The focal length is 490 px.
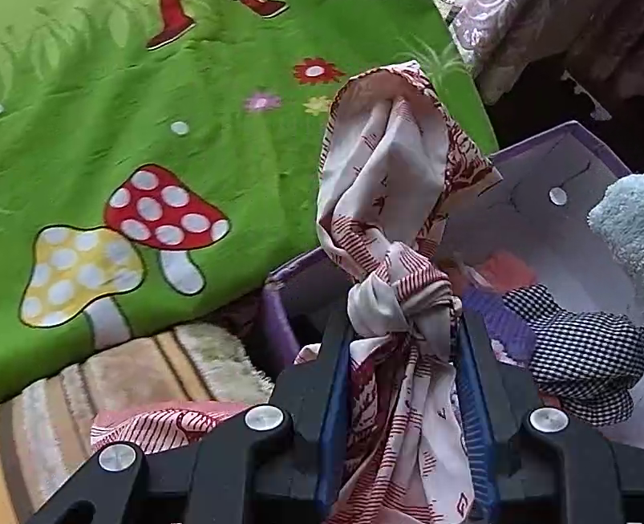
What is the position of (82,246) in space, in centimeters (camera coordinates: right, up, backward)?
(-11.4, 0.4, -21.5)

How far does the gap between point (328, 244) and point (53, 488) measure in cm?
11.8

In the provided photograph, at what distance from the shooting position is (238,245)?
0.24m

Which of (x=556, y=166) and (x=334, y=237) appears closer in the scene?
(x=334, y=237)

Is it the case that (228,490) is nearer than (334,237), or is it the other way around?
(228,490)

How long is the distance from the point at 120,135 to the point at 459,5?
1101 millimetres

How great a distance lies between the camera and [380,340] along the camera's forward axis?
0.358ft

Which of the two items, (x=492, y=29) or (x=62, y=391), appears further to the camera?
(x=492, y=29)

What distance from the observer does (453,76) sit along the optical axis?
334 mm

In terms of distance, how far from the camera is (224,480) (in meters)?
0.07

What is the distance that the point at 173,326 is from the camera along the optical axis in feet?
0.72

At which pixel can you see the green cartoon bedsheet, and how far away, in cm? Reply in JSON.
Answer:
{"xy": [10, 74], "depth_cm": 25.2}

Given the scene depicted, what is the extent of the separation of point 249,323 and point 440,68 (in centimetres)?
23.0

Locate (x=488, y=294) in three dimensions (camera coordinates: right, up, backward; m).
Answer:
(0.107, -0.022, -0.308)

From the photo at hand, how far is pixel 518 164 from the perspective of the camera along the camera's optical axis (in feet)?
1.16

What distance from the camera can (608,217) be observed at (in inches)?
8.94

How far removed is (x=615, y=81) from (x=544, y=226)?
4.743 feet

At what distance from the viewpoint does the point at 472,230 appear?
420 millimetres

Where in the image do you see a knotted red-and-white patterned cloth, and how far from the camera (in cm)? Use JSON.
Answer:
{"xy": [395, 202], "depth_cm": 12.1}
